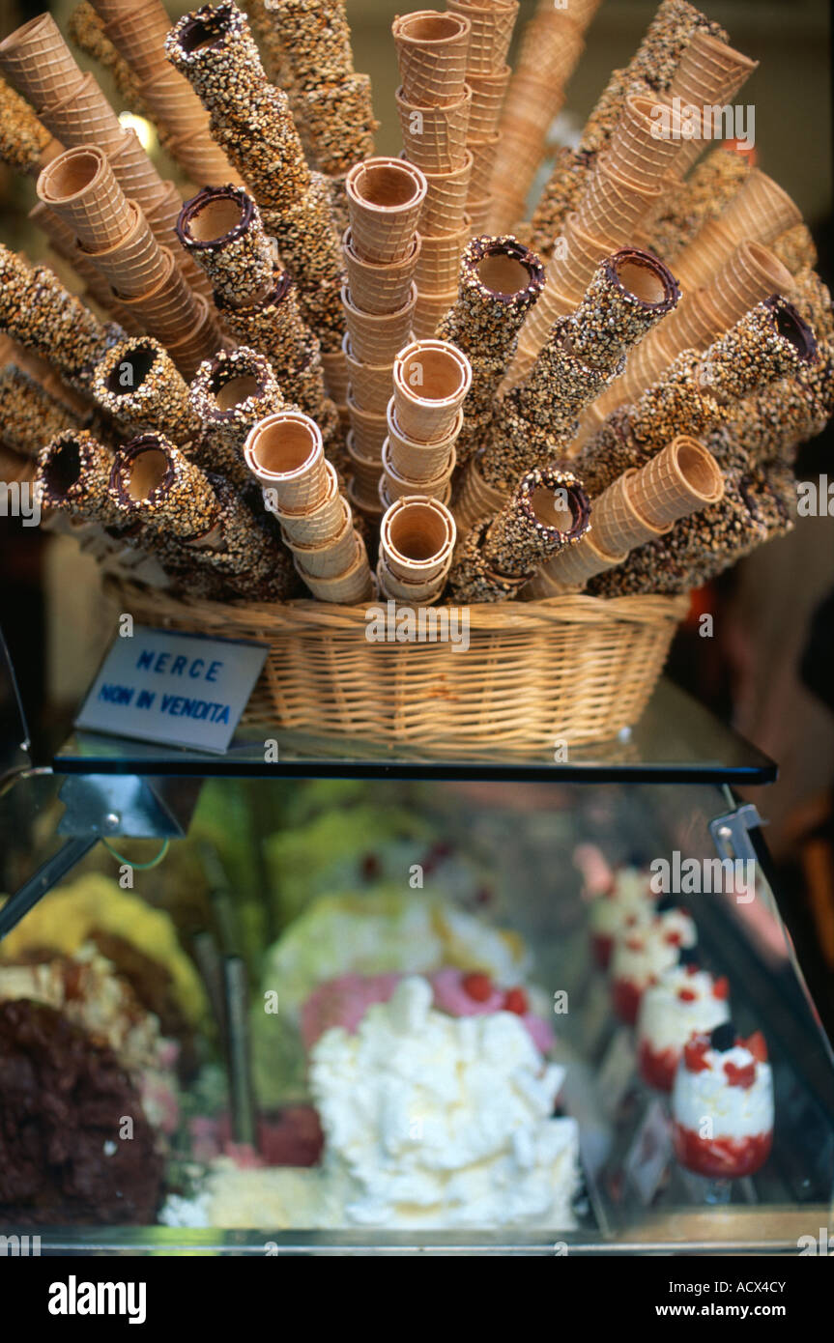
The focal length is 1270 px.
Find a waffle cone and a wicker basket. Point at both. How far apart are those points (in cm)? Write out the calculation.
Waffle cone: at (385, 207), depth ≈ 74.1 cm
Wicker basket: at (437, 678), depth ≈ 87.2 cm
Offset in the image plane ≈ 27.7 cm
Depth offset = 87.2 - 74.1 = 13.1 cm
Straight-line distance = √(offset in the image plane² + depth offset²) = √(27.7² + 13.1²) = 30.6 cm
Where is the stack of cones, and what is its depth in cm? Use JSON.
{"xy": [378, 306], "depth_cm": 79.1}
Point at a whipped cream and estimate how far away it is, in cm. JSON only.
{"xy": [442, 1119], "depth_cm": 93.5}
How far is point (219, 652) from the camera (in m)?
0.887
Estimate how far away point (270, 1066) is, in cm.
99.4
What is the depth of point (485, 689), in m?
0.879
